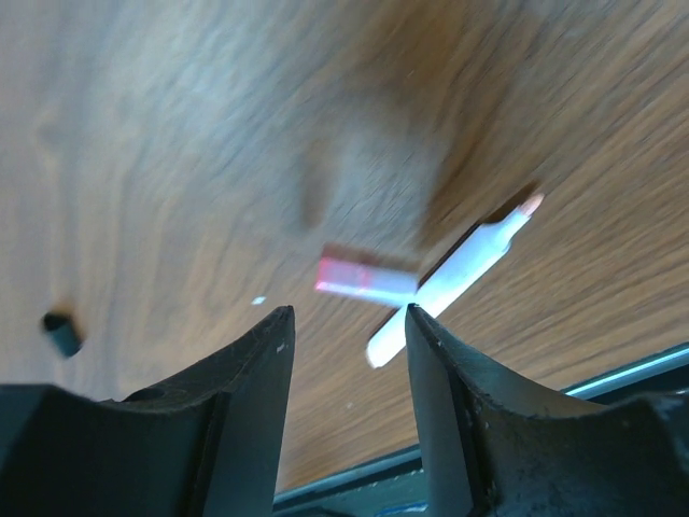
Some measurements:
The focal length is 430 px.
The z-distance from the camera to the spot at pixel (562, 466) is 4 cm.
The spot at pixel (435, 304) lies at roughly 17 cm from the camera.
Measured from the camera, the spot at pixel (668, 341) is 18 cm away.
